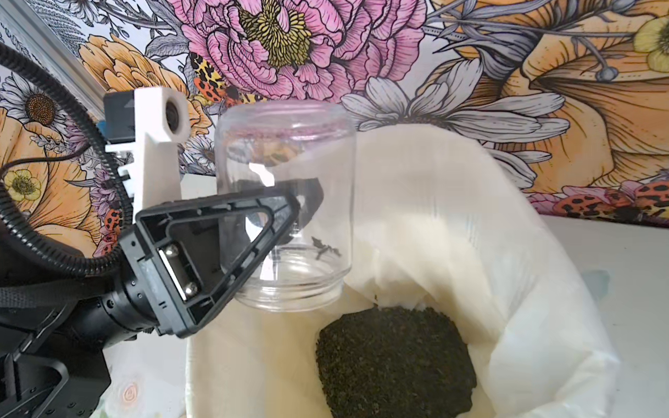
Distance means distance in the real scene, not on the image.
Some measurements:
The point at 434,84 and the point at 650,335 are thirty-six centimetres apart.
The distance between the lens and the point at 88,360 is twenty-two centimetres.
Measured from the camera, the point at 650,335 is forty-five centimetres away.
The point at 641,241 sits fifty-one centimetres from the camera.
